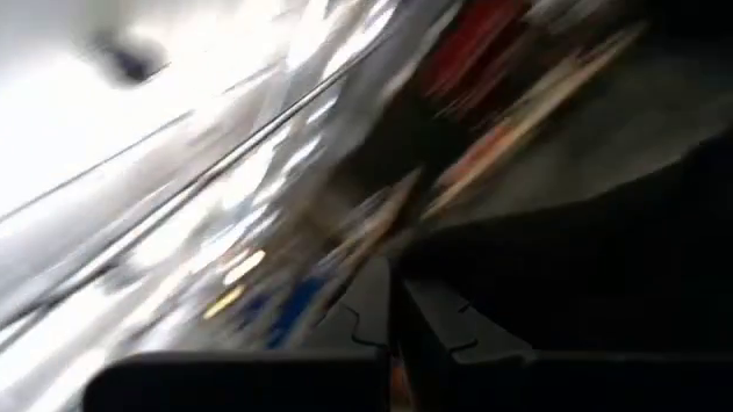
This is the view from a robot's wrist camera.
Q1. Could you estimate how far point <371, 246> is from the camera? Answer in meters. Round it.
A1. Roughly 3.78 m from the viewpoint.

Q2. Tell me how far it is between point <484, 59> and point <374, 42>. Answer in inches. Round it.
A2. Roughly 54 in in a straight line.

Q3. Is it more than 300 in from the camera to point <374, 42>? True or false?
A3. False

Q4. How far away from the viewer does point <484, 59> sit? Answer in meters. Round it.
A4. Point <484, 59> sits about 3.65 m away.

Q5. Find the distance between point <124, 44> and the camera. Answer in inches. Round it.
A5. Point <124, 44> sits about 85 in away.

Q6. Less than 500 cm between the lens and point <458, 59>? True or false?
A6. True

